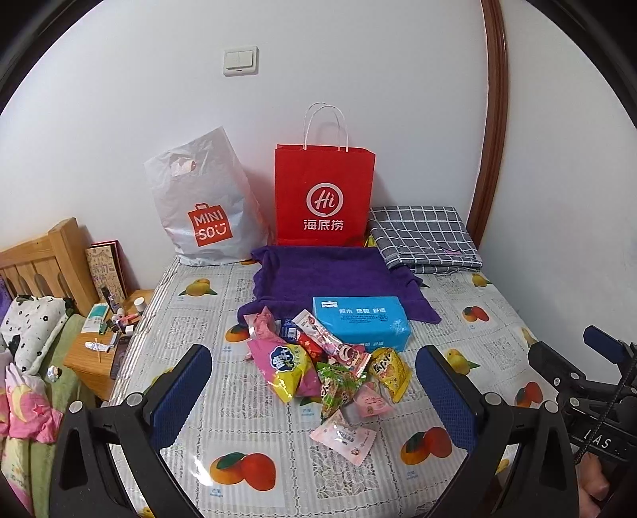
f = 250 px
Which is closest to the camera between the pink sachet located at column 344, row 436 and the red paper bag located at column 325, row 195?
the pink sachet
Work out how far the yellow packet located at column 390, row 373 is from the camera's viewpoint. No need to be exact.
approx. 319 mm
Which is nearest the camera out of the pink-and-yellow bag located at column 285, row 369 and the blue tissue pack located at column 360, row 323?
the pink-and-yellow bag
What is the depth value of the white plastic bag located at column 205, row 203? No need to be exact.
approx. 471 mm
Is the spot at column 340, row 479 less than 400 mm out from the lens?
yep
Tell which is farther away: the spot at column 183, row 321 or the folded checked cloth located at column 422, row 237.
the folded checked cloth located at column 422, row 237
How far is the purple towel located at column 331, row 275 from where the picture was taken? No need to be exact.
approx. 561 mm
